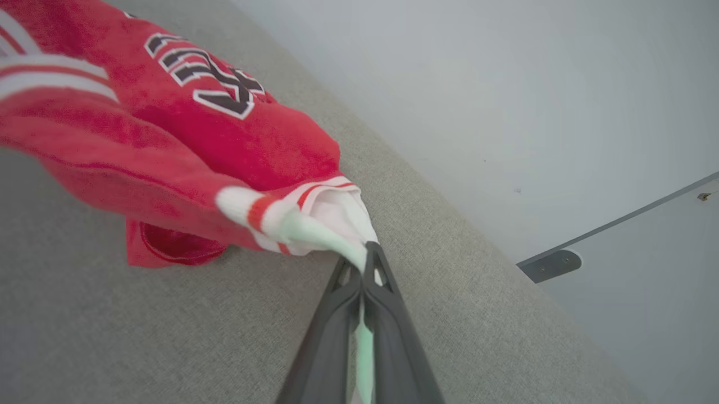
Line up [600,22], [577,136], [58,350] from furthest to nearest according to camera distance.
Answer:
1. [577,136]
2. [600,22]
3. [58,350]

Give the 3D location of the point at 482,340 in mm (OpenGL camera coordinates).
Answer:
(100, -110, -220)

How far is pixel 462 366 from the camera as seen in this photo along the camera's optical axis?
20.4 cm

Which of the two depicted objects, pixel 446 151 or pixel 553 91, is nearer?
pixel 553 91

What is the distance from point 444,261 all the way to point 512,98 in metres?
0.215

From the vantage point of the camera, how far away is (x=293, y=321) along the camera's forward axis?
181mm

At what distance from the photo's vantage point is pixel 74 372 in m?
0.139

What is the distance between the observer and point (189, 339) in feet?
0.525

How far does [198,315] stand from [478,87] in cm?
36.1

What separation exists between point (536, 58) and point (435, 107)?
13.2 cm

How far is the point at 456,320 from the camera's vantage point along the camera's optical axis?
0.721 feet

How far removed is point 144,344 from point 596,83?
421 mm

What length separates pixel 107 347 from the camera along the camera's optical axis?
0.147 meters

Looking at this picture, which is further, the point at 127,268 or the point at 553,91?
the point at 553,91

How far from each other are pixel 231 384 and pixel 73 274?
11.5cm

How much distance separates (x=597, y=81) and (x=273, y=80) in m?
0.321

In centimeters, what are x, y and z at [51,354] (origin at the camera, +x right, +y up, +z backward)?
(-16.5, -8.2, -13.9)

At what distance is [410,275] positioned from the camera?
225 millimetres

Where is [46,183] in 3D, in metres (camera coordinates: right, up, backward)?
(-0.206, 0.013, -0.173)

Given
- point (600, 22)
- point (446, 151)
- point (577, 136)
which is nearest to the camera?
point (600, 22)

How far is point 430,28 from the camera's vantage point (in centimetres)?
32.4

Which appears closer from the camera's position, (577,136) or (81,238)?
(81,238)

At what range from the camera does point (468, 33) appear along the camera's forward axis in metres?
0.303
